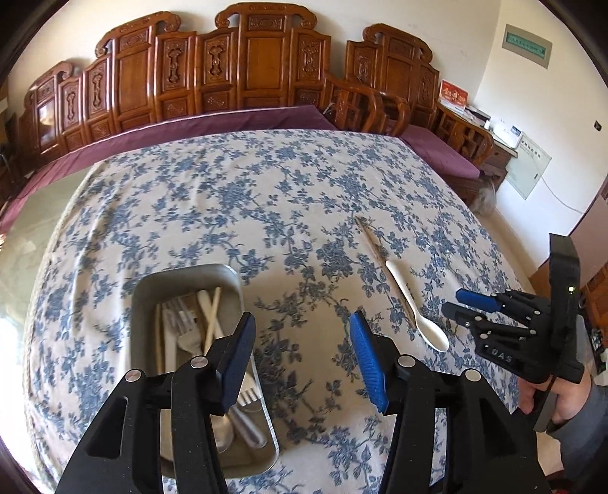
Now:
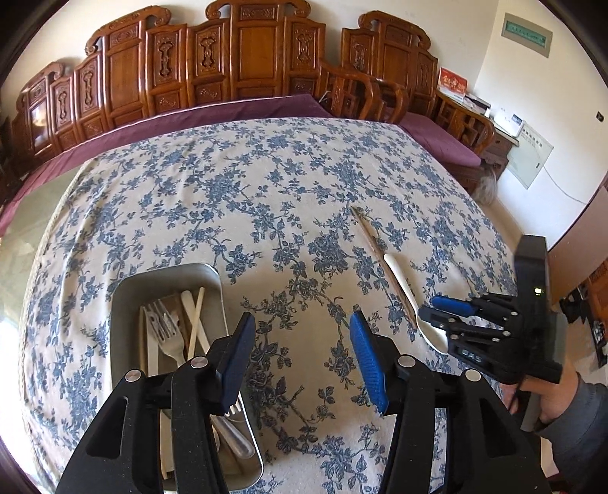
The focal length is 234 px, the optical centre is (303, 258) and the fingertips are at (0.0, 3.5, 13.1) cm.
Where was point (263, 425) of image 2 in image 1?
[275, 416]
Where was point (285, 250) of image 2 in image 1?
[295, 256]
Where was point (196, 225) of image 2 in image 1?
[210, 230]
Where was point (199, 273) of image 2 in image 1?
[216, 273]
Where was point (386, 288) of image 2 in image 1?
[388, 292]
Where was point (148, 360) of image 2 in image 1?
[166, 354]
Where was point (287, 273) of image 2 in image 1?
[297, 276]
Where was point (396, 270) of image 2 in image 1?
[397, 275]
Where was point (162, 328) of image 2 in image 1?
[179, 325]
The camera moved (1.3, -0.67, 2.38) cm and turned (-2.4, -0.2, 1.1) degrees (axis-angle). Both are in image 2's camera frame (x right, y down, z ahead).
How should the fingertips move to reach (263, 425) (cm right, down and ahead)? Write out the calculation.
In image 1: (275, 416)
Lens distortion: too large to triangulate
Depth by eye ≈ 17.8 cm
Right of the camera ≈ -3.8 cm
Down from the camera ≈ 15.8 cm
From the fingertips = (right, down, depth) − fingertips = (-3.8, 15.8, 17.8) − (0.0, 3.5, 13.1) = (-3.8, 12.3, 4.7) cm
Would the fingertips close on that exact spot? no
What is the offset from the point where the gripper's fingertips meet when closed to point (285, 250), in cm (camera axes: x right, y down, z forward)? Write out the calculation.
In image 1: (295, 256)
Lens distortion: small
Without the rotation = (295, 256) rotated by (2.4, 0.2, -1.1) degrees = (296, 246)
Disparity in x = 296 − 285 = 11 px
Pixels from centre = 296 − 303 = -7 px
Depth = (focal length × move right − pixels from centre × move ahead) ÷ disparity = (234 × 1.3 − (-7) × 2.38) ÷ 11 = (304.2 − (-16.66)) ÷ 11 = 320.86 ÷ 11 = 29.2 cm
Right of the camera = (x − centre x) × depth ÷ focal length = (285 − 303) × 29.2 ÷ 234 = -2.2 cm
Down from the camera = (y − centre y) × depth ÷ focal length = (250 − 258) × 29.2 ÷ 234 = -1.0 cm
From the fingertips = (right, down, depth) − fingertips = (-2.2, -1.0, 29.2) − (0.0, 3.5, 13.1) = (-2.2, -4.5, 16.1) cm
Would the fingertips close on that exact spot? no
